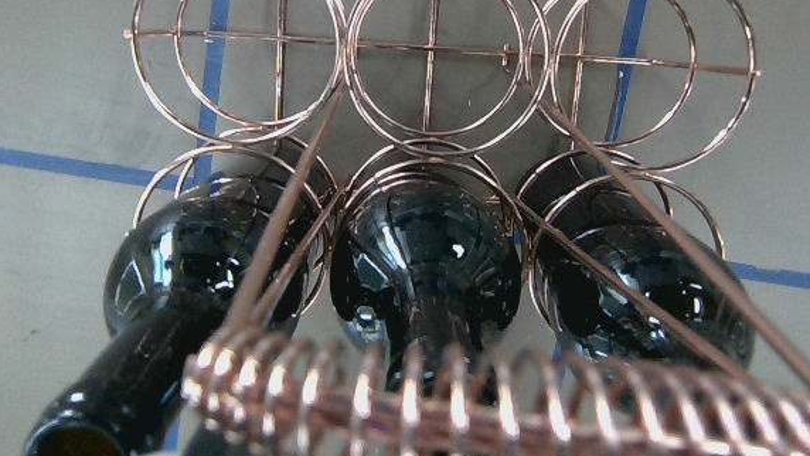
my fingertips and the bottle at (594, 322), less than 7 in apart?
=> Yes.
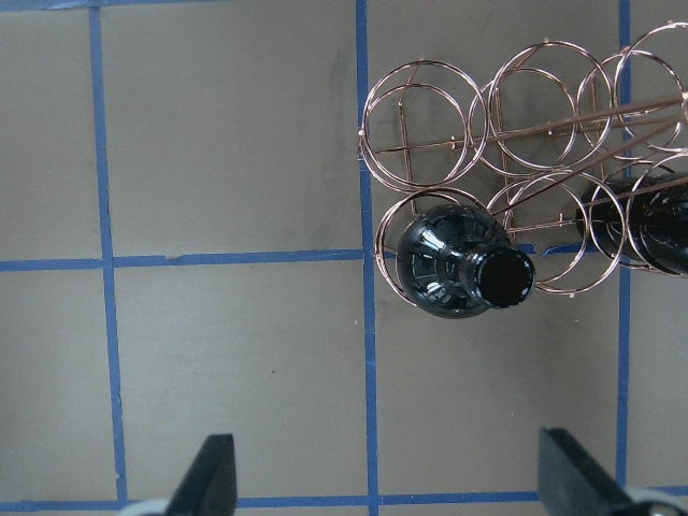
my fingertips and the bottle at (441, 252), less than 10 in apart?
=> Yes.
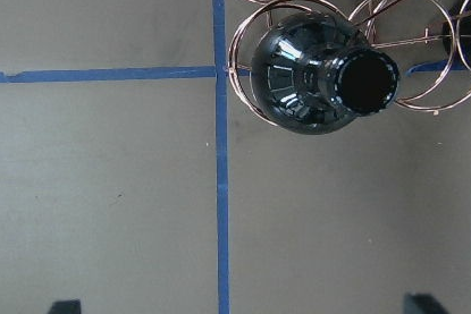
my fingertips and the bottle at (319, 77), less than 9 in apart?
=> Yes.
